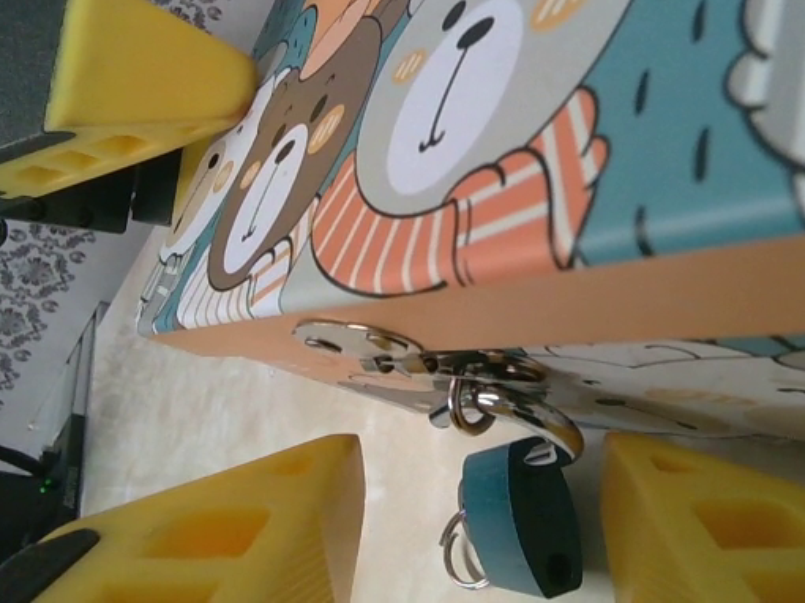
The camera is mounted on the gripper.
Q: in the tool frame, how should the end effector translate to align with the padlock? Answer in inches. Return JSON. Use signs: + is right and up. Answer: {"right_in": 0.2, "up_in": -0.5}
Give the straight-line distance between the box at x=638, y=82 and the tool tip. Answer in inches. Return JSON. Answer: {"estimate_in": 2.7}
Should the end effector go left or right so it's aligned with the silver hasp? Return JSON. Answer: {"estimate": "left"}
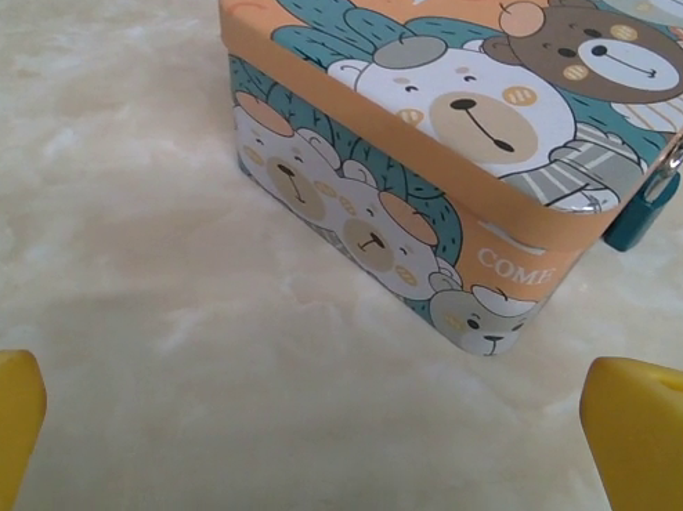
Give the straight-line distance between the tiny teal padlock at x=642, y=211 and the tool tip. Answer in inches. Return JSON. Answer: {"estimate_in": 5.7}
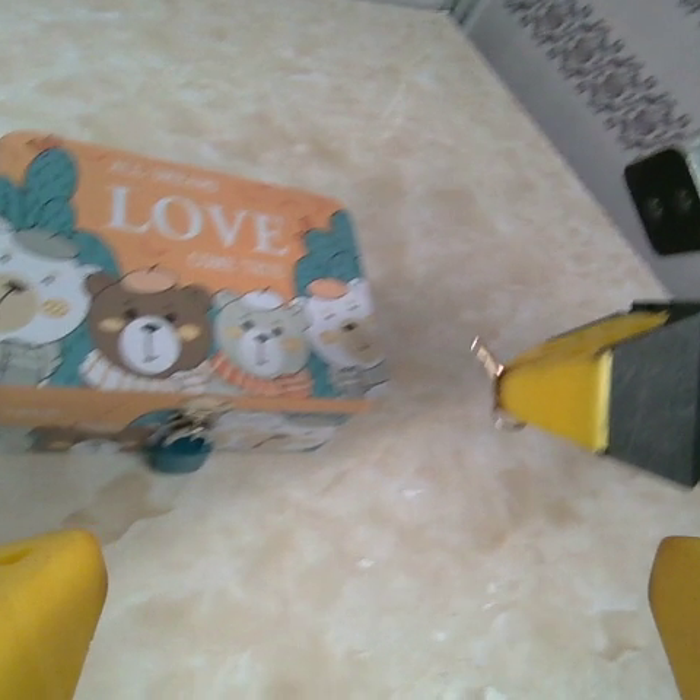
Give the straight-line distance between the LOVE tin at x=164, y=277 and the tool tip. Answer in inches. Return JSON. Answer: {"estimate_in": 7.6}
